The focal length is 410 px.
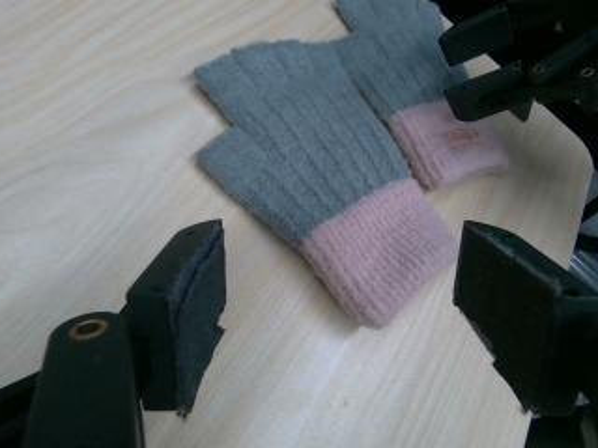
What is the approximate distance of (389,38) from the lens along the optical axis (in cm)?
26.9

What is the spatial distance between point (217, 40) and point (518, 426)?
0.858 feet

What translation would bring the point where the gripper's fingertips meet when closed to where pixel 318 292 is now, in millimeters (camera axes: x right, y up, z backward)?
(-2, -25, -79)

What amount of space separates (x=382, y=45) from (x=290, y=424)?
0.752 ft

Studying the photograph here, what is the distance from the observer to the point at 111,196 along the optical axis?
0.17 m

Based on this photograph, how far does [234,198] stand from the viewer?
0.639 feet

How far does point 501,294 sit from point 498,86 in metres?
0.17

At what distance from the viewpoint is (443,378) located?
0.651ft

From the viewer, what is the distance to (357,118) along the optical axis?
0.748 ft

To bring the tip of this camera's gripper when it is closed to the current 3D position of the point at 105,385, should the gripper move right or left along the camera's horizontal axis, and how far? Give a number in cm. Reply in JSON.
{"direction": "left", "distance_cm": 3.8}

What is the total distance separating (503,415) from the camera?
20.3 cm

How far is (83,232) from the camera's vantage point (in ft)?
0.54

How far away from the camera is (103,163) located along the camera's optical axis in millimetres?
179

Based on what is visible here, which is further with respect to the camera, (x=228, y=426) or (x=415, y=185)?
(x=415, y=185)

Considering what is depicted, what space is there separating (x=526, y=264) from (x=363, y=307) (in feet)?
0.35

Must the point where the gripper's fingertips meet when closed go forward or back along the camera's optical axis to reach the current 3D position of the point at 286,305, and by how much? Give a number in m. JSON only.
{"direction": "forward", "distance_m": 0.071}

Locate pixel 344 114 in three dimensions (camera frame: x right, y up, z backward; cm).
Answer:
(2.6, 6.1, -22.6)

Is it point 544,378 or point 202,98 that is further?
point 202,98

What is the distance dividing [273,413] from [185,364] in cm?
10.4

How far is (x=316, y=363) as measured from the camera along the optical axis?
17.9 cm

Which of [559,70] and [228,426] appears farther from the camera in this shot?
[559,70]

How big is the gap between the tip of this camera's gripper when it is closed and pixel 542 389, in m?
0.06

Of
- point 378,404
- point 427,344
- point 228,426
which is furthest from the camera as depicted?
point 427,344

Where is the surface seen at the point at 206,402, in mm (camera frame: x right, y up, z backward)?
(-36, -69, -158)

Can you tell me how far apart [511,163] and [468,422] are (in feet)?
0.58

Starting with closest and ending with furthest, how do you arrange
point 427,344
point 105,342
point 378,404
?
point 105,342, point 378,404, point 427,344

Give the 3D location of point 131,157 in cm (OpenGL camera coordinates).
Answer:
(-7.6, 3.0, -18.4)
